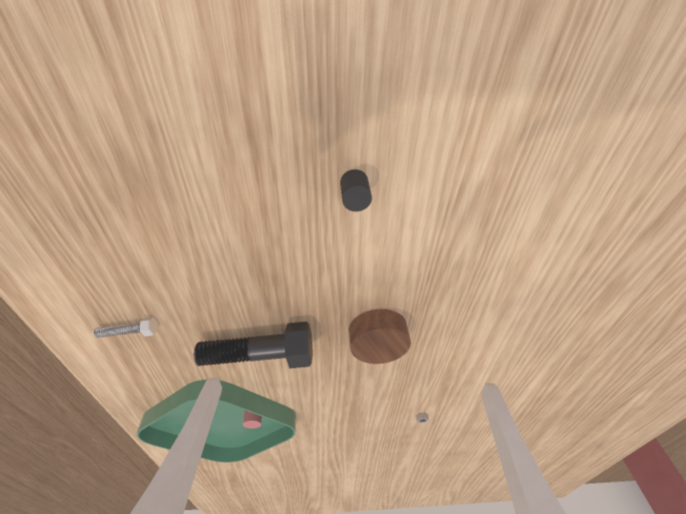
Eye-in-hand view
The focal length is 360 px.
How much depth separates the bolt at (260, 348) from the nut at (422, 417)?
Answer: 14.1 cm
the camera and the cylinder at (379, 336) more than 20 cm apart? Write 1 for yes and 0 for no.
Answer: 1
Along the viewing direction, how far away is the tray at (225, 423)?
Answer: 40.2 cm
